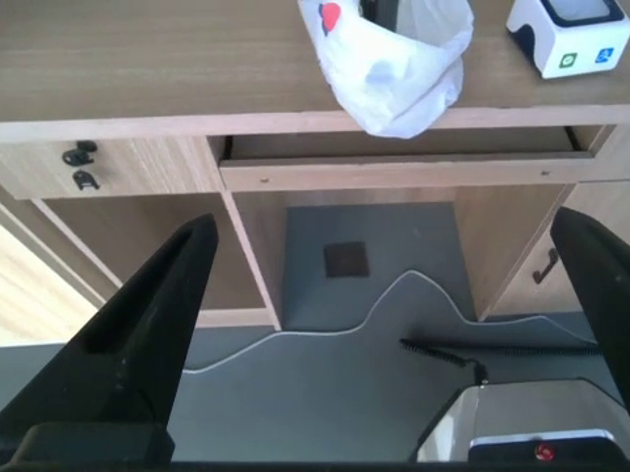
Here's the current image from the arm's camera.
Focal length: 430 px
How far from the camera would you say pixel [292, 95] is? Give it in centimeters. 49.3 cm
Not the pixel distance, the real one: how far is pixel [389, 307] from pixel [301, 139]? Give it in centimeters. 63.0 cm
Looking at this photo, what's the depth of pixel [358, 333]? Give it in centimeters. 106.0 cm
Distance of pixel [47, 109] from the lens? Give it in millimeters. 498 mm
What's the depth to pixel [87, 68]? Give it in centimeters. 53.8 cm
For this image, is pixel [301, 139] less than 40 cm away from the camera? Nope
